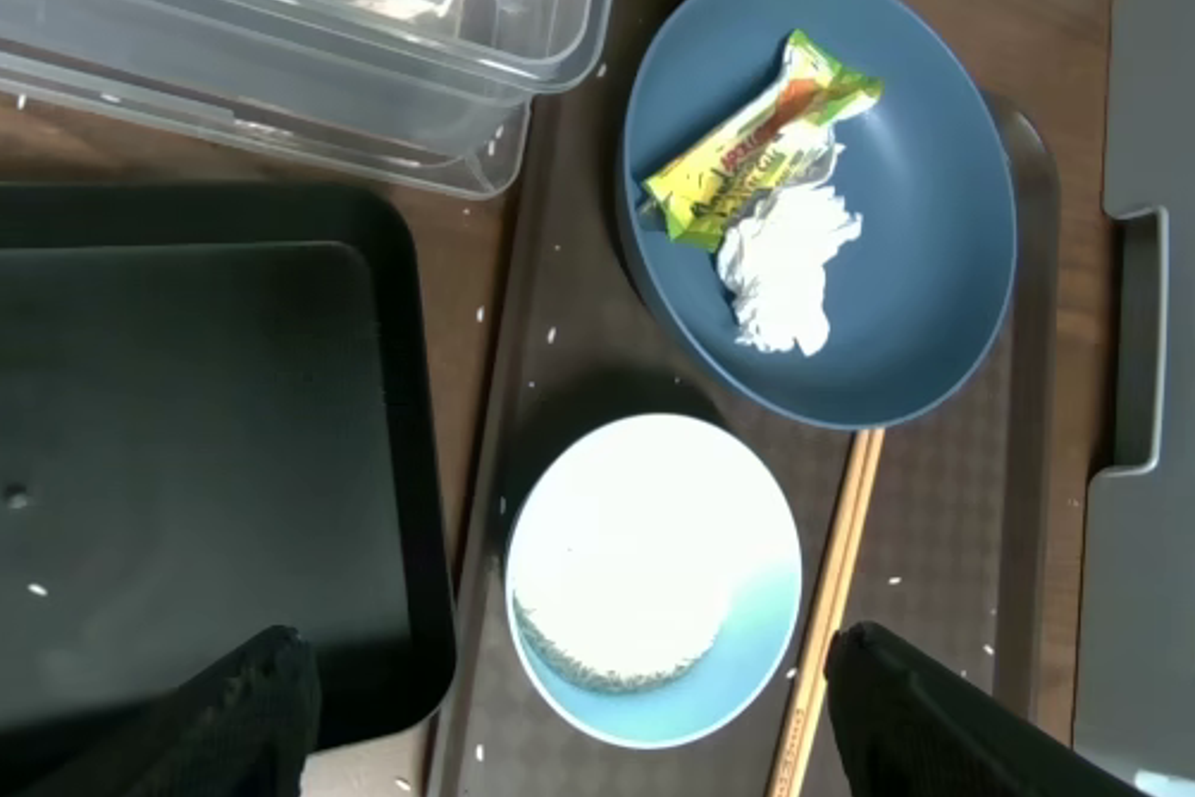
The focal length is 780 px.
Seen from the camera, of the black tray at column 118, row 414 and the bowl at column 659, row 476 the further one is the bowl.
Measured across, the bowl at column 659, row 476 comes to 12 cm.
